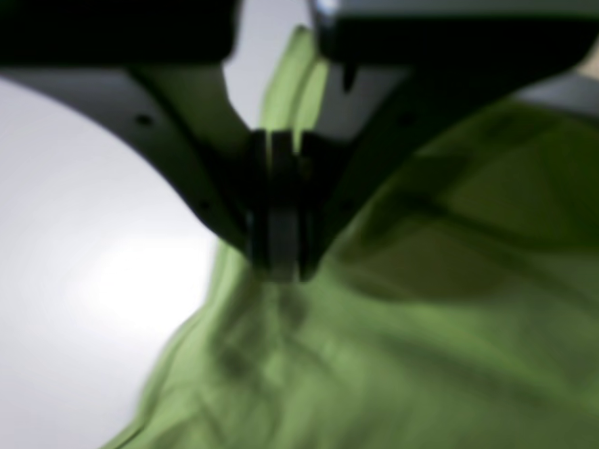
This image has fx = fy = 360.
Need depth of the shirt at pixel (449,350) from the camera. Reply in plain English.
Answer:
I'd estimate 4.5 in.
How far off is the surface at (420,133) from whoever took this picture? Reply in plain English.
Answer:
I'd estimate 2.3 in.
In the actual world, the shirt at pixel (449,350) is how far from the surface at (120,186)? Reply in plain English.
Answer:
Somewhere around 7.0 in.
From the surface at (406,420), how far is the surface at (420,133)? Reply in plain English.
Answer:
approx 3.7 in
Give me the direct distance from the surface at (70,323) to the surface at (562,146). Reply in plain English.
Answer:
The distance is about 8.9 in.
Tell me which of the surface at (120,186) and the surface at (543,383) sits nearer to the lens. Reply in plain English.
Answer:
It looks like the surface at (543,383) is nearer.
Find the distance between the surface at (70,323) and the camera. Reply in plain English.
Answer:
7.3 in.
